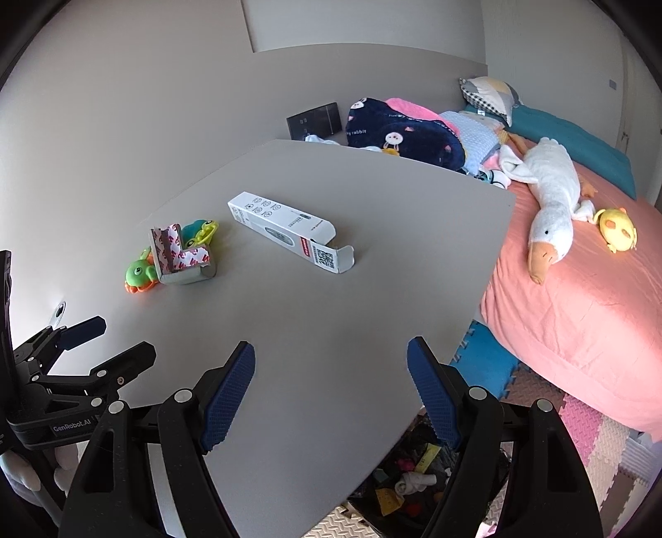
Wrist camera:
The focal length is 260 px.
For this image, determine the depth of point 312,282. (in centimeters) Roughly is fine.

20 cm

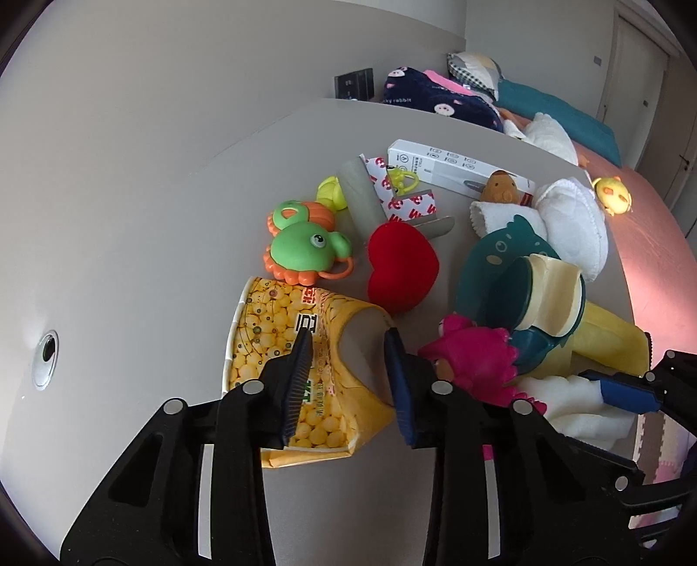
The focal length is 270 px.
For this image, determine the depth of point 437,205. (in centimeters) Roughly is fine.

21 cm

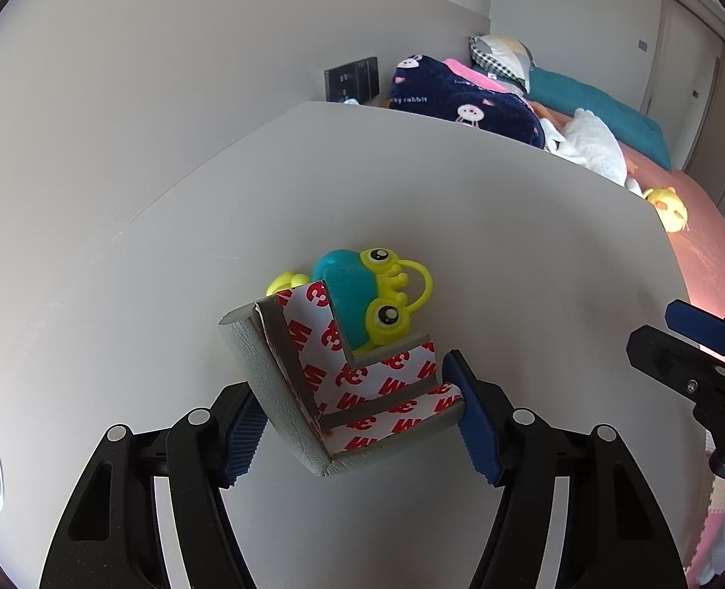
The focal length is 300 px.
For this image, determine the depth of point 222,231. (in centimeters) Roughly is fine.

19 cm

